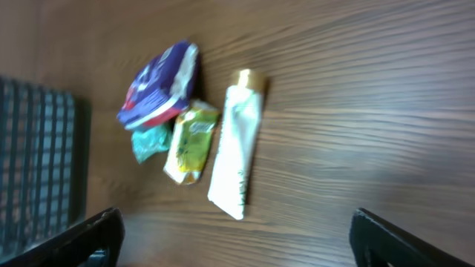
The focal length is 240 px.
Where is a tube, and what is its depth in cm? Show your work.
Location: (243, 104)
Edges: (224, 211), (250, 70)
Size in pixels = √((250 − 224)² + (211 − 70)²) = 143 px
Real size ≈ 21.2 cm
Distance from the camera = focal length × real size / size in pixels = 240 × 21.2 / 143 = 35.6 cm
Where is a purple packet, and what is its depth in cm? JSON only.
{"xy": [157, 99], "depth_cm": 33.7}
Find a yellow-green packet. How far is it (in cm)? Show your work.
Location: (195, 124)
Edges: (179, 183), (201, 102)
Size in pixels = √((201 − 179)² + (183 − 102)²) = 84 px
Real size ≈ 13.5 cm
Distance from the camera = focal length × real size / size in pixels = 240 × 13.5 / 84 = 38.6 cm
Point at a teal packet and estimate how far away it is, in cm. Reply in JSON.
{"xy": [152, 140], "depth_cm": 44.5}
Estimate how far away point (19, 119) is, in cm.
48.7
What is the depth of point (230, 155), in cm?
34.3
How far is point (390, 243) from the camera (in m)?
0.07
